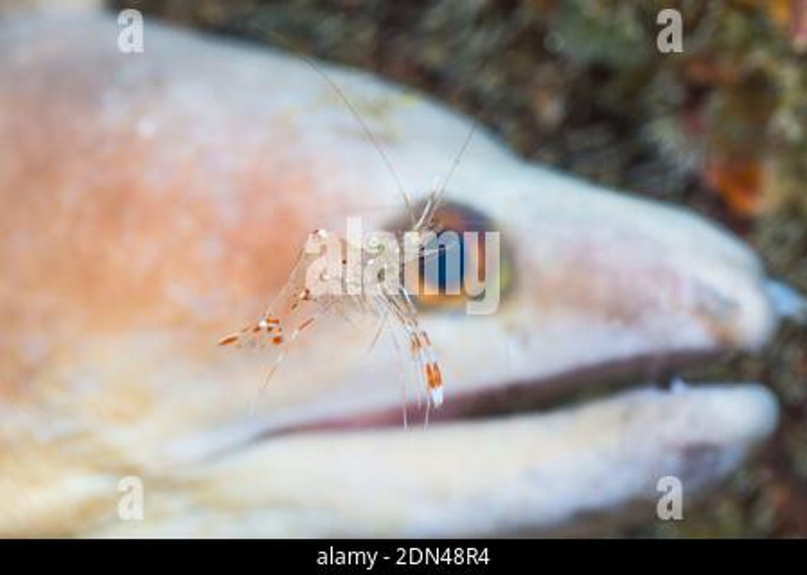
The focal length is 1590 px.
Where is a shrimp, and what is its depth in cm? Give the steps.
Location: (349, 291)
Endpoints: (263, 385), (475, 123)
Apparent size = sqrt((475 - 263)^2 + (385 - 123)^2) = 337 px
Physical size: about 3.8 cm
Depth = focal length * physical size / apparent size = 1590 * 3.8 / 337 = 17.9 cm
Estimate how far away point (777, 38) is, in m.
0.20
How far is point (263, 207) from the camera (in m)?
0.19
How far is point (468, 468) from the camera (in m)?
0.18
